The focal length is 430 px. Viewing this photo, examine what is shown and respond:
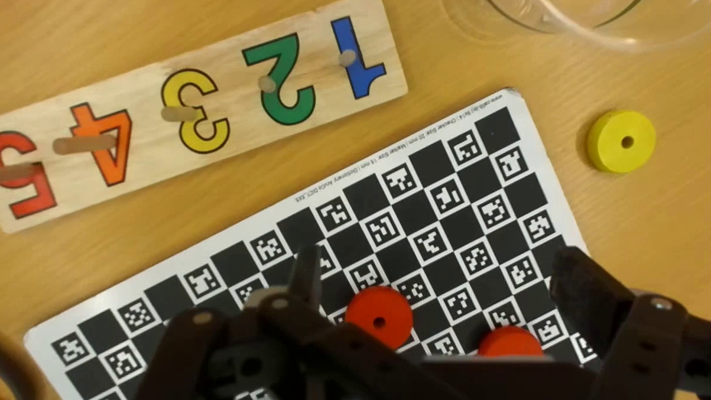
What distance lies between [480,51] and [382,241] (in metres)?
0.116

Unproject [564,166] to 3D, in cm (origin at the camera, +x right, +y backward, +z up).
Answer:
(12.2, -25.2, 1.9)

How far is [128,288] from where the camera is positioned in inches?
9.14

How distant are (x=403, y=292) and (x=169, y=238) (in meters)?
0.133

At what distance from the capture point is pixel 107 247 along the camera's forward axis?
0.766 feet

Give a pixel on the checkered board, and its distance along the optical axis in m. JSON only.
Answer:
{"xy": [413, 218], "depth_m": 0.239}

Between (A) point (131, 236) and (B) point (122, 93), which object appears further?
(A) point (131, 236)

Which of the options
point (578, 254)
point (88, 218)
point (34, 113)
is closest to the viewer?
point (578, 254)

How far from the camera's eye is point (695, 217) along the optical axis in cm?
26.8

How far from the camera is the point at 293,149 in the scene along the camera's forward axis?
9.18 inches

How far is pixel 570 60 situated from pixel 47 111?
269 millimetres

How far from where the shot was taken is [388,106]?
0.234 metres

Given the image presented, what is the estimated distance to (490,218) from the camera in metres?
0.242

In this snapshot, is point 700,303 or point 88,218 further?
point 700,303

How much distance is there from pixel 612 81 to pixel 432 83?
104mm

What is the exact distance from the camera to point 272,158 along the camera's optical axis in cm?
23.3

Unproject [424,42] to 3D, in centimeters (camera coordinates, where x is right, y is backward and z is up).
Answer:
(3.6, -22.9, 8.3)

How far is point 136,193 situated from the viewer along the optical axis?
229 mm
